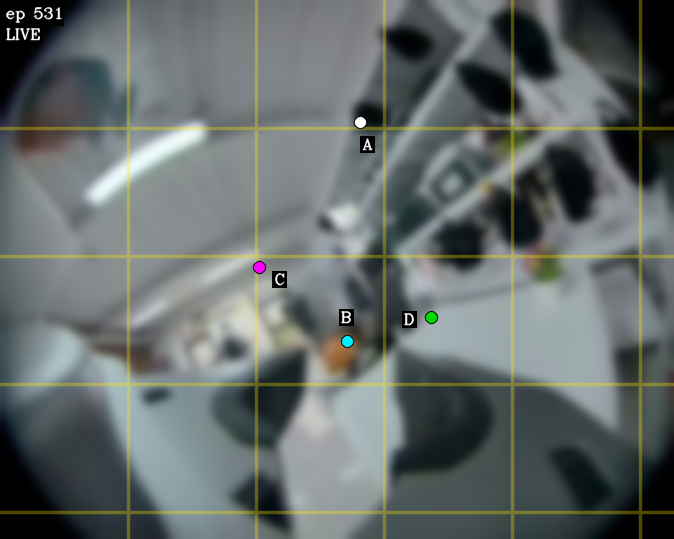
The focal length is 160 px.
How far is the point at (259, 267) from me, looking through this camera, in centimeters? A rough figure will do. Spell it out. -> four hundred forty-eight centimetres
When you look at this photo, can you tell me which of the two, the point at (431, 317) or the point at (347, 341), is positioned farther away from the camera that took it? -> the point at (347, 341)
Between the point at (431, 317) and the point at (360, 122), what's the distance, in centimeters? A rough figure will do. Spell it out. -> one hundred six centimetres
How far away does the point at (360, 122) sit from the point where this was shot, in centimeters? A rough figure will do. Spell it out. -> seventy-one centimetres
